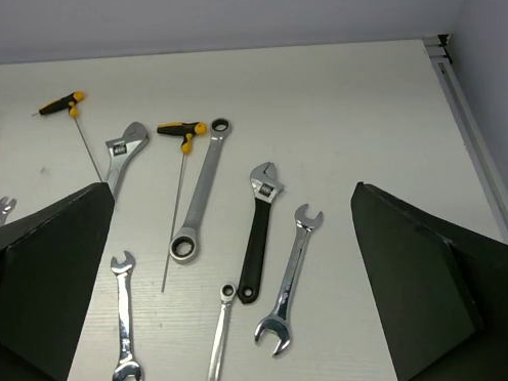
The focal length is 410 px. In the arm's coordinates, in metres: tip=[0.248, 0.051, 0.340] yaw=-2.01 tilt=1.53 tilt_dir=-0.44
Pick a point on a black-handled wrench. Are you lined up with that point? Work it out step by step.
Black-handled wrench: pixel (258, 230)
Going straight down, the gripper lands at: (267, 362)
Offset right in the image ≈ -0.003 m
Offset up in the image ≈ 0.147 m
Image right, in the arm's axes = (cos(yaw), sin(yaw)) = (cos(-2.01), sin(-2.01)) = (-0.425, -0.905)
Image up, in the arm's axes = (-sin(yaw), cos(yaw)) = (0.905, -0.425)
Move = offset right · image right + offset up · image up = -0.003 · (-0.425, -0.905) + 0.147 · (0.905, -0.425) = (0.134, -0.060) m
Target = tip + move = (0.248, 0.051) + (0.134, -0.060) = (0.382, -0.009) m
Distance to move = √(0.134² + (-0.060)²) = 0.147 m
Lined up (within 0.02 m)? 0.147 ≥ 0.02, so no
